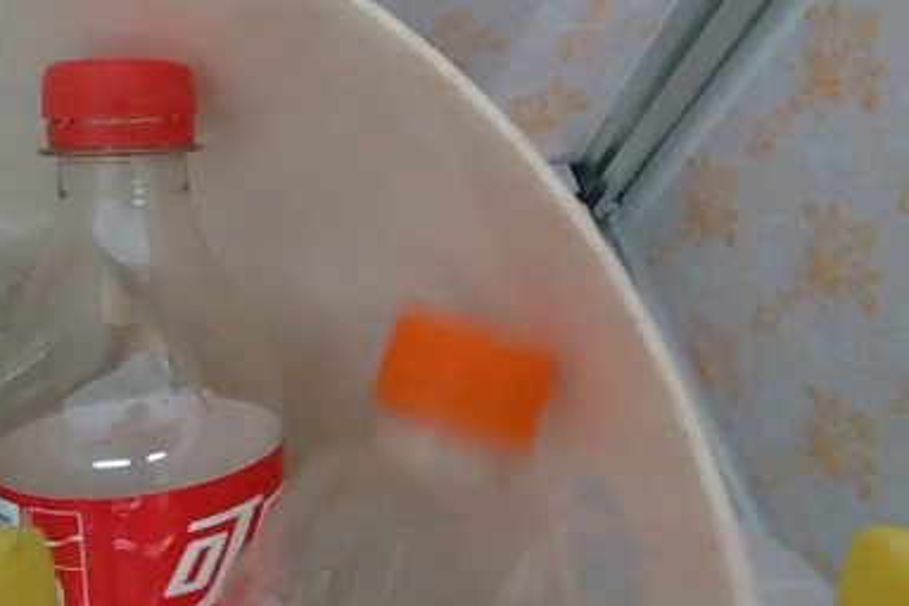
Q: To find the red-capped bottle at [131, 428] in a copy of this photo flipped top-to-bottom, should you look on the right or left? Format: JSON
A: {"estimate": "left"}
Q: Which side of the red-capped bottle at [131, 428] is its far side from the gripper, right or left, as the camera sees it? Format: JSON
A: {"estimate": "left"}
